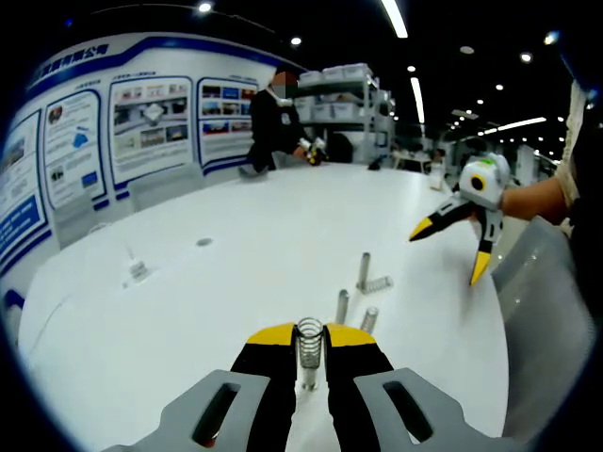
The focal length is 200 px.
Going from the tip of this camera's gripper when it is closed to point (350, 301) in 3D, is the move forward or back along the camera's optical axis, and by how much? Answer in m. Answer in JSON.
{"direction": "forward", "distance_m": 0.142}

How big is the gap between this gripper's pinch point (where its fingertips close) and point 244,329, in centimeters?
14.0

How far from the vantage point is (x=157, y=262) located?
1.092 ft

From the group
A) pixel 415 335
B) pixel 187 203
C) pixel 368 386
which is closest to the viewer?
pixel 368 386

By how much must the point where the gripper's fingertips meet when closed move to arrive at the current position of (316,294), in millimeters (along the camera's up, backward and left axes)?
(-32, -159, -13)

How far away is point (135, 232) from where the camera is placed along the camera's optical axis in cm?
47.2

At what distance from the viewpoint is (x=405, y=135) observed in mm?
4736

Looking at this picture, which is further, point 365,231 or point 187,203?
point 187,203

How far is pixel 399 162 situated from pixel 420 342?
5.15 m

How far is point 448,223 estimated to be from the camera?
10.29 inches

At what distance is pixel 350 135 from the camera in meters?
2.32

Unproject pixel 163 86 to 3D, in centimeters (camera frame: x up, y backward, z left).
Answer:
(142.6, -119.8, 139.6)

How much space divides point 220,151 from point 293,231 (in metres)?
2.10

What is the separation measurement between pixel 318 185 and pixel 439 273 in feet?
2.28

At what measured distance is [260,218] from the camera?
53.2 centimetres

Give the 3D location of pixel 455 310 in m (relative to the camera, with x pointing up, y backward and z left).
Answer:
(-0.117, -0.213, -0.220)

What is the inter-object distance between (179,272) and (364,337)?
345 millimetres

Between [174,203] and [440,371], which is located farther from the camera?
[174,203]

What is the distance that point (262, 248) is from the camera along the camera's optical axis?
39.2 cm

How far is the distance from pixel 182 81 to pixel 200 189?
61.89 inches

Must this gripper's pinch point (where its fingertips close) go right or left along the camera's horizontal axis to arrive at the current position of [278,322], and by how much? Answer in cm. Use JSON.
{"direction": "left", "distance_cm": 3.6}

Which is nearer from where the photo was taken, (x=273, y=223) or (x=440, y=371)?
(x=440, y=371)

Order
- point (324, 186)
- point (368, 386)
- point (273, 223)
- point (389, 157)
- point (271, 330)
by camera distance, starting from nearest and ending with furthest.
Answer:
point (368, 386) → point (271, 330) → point (273, 223) → point (324, 186) → point (389, 157)

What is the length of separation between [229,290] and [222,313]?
0.154ft

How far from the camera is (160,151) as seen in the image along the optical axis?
1.47m

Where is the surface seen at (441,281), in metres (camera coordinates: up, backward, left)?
(-0.086, -0.276, -0.233)

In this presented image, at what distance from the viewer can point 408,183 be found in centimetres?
100.1
